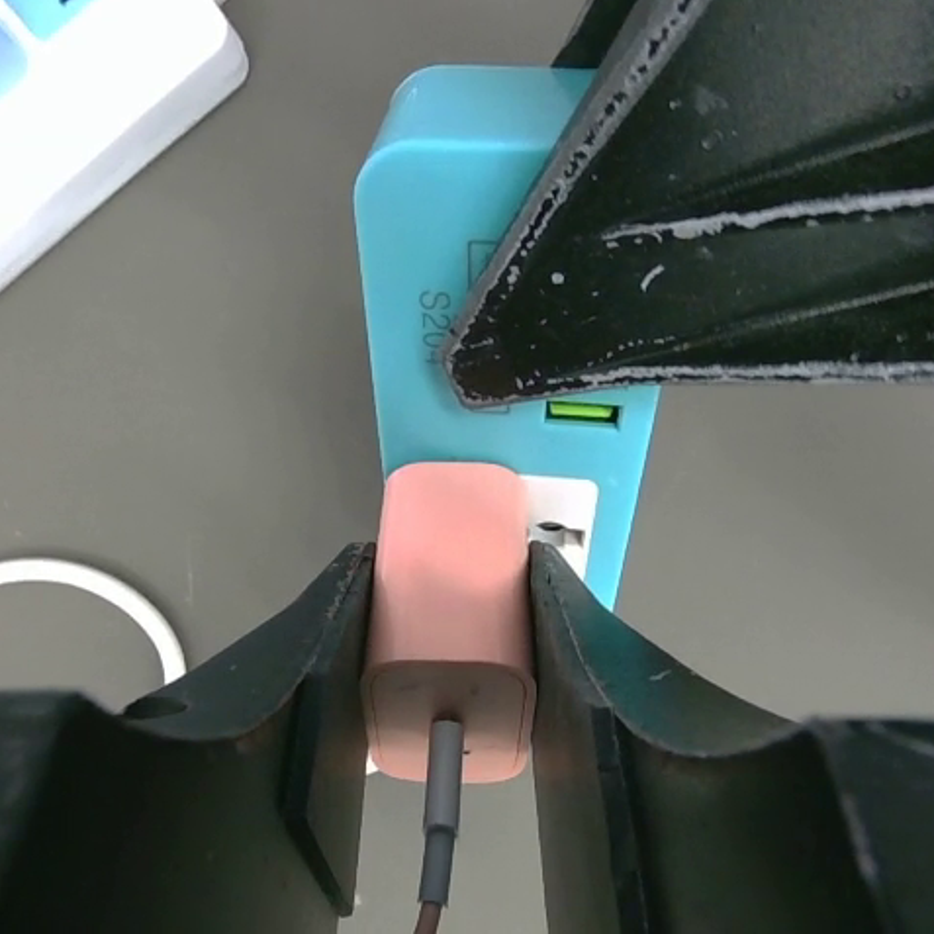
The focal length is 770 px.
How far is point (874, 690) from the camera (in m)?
0.25
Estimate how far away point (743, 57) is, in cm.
8.0
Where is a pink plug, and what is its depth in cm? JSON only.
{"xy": [449, 621], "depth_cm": 11.5}
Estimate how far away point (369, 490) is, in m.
0.26
